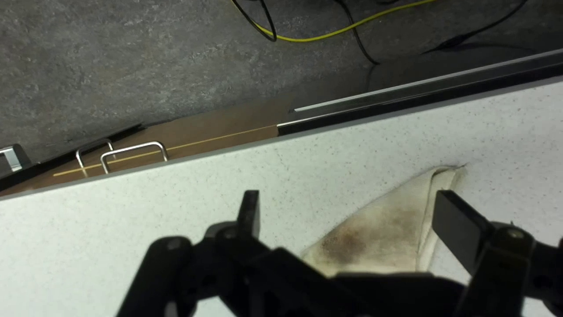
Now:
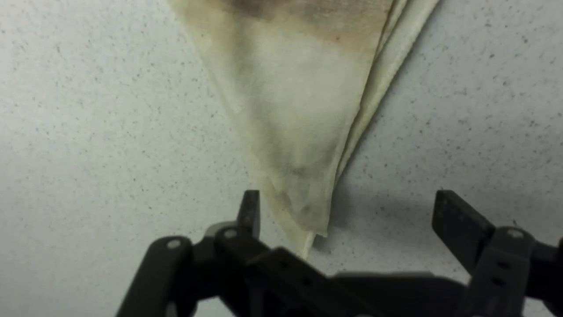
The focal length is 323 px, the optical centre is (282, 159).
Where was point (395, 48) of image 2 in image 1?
[423, 260]
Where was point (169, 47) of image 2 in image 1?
hidden
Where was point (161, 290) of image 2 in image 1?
on the gripper
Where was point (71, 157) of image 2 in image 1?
out of view
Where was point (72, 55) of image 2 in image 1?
hidden
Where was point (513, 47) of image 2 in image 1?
hidden
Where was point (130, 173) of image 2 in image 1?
out of view
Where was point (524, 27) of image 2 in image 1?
hidden
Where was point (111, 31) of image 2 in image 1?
hidden
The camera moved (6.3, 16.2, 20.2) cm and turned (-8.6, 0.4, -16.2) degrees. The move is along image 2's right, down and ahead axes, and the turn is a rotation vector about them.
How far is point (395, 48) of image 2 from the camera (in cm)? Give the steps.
In image 1: (423, 260)
Lens distortion: small
Without the rotation = (423, 260) rotated by (8.6, -0.4, 16.2) degrees = (389, 242)
Parallax in y = 242 − 48 = 194 px
Pixels from centre = 242 − 159 = 83 px
Depth = (focal length × move down − pixels from centre × move ahead) ÷ parallax = (323 × 16.2 − 83 × 20.2) ÷ 194 = (5232.6 − 1676.6) ÷ 194 = 3556 ÷ 194 = 18.3 cm
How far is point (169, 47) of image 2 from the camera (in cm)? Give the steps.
In image 1: hidden, so can't triangulate
Estimated depth ≈ 21.9 cm
